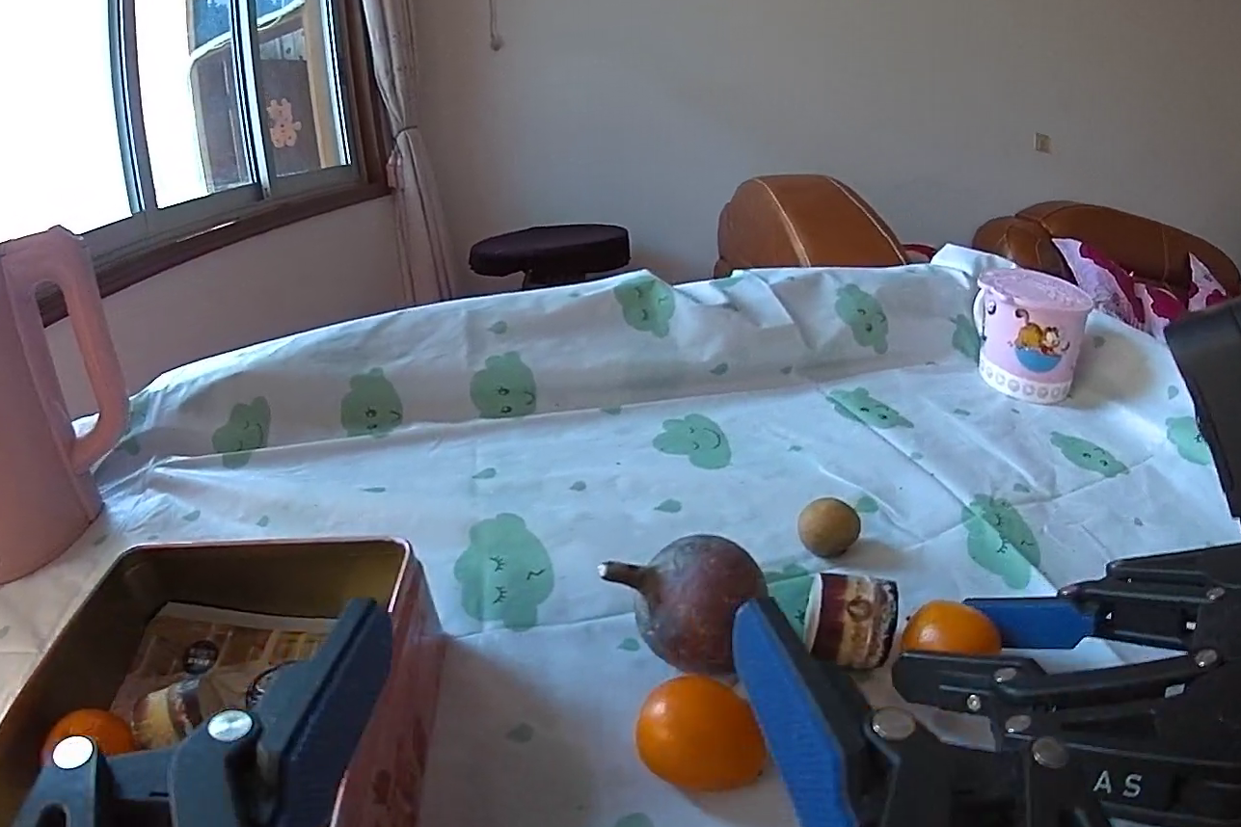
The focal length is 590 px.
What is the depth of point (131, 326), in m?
1.028
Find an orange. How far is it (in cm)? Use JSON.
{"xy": [698, 732], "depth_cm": 14.8}
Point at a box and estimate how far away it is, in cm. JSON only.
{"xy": [285, 575], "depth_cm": 21.8}
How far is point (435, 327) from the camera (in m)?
0.410
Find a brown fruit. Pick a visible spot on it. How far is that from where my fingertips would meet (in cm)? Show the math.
Where the fingertips would meet: pixel (559, 607), depth ≈ 13.1 cm
Brown fruit: pixel (692, 588), depth ≈ 17.8 cm
Forward = object depth - fingertip depth = 17.8 - 13.1 = 4.7 cm
Right of the fingertips ≈ 4.1 cm
Down from the fingertips ≈ 0.7 cm
Straight-line distance = √(forward² + right² + down²) = √(4.7² + 4.1² + 0.7²) = 6.3 cm
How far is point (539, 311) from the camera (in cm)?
41.5
